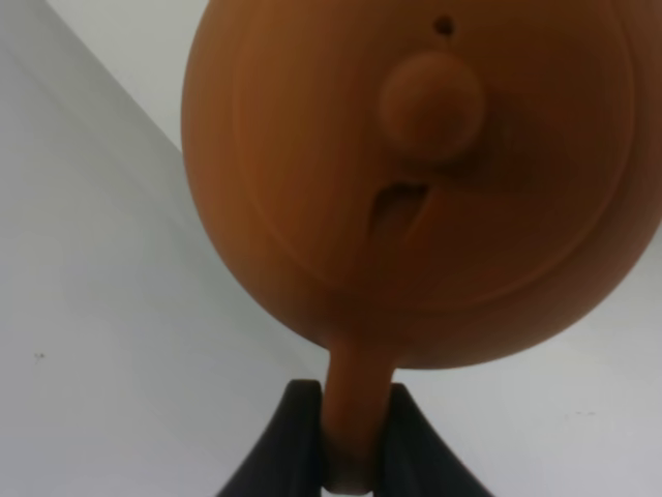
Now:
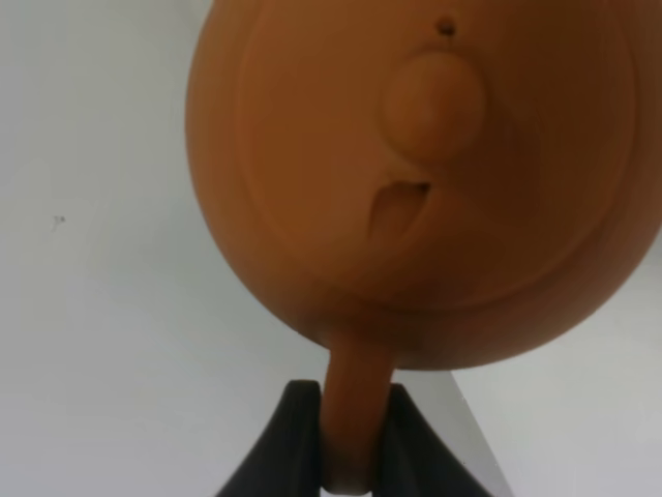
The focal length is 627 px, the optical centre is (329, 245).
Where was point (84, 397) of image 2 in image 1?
[102, 473]
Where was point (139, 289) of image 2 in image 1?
[130, 366]
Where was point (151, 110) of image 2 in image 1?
[106, 207]
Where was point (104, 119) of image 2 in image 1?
[67, 225]
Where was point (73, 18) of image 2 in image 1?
[21, 145]
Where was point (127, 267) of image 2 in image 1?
[115, 350]
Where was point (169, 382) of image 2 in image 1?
[175, 442]
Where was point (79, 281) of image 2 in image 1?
[75, 372]
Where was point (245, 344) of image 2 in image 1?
[235, 392]
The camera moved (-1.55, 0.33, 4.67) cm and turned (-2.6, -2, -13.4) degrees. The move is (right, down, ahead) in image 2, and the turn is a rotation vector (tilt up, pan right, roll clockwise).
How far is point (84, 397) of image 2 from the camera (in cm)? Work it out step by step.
In image 1: (102, 473)
Lens distortion: small
Without the rotation = (102, 473) rotated by (2.6, 2, 13.4) degrees = (87, 384)
Parallax in y = 384 - 397 = -13 px
Pixels from centre = 384 - 245 = 139 px
Depth = (focal length * move down - pixels from centre * move ahead) / parallax = (627 * 0.33 - 139 * 4.67) / (-13) = (206.91 - 649.13) / (-13) = -442.22 / (-13) = 34.0 cm
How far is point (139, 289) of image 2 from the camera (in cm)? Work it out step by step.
In image 1: (130, 366)
Lens distortion: small
Without the rotation = (130, 366) rotated by (2.6, 2, 13.4) degrees = (136, 290)
Parallax in x = 136 - 139 = -3 px, too small to triangulate
Depth by eye ≈ 34.5 cm
